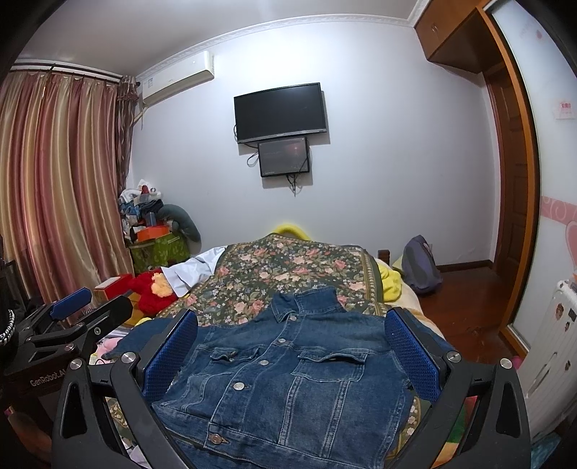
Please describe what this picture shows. A two-fingered black gripper with blue pads is positioned over clothing spread on a bed, in a room with striped curtains, wall-mounted screens and a wooden doorway.
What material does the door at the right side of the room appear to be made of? The door appears to be made of dark brown wood.
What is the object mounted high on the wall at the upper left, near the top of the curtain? A white air conditioner
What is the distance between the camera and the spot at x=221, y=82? 158.7 cm
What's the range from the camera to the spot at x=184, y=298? 80.7 cm
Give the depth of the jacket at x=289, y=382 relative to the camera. 29.5 cm
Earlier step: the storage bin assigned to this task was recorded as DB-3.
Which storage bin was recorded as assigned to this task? Bin DB-3
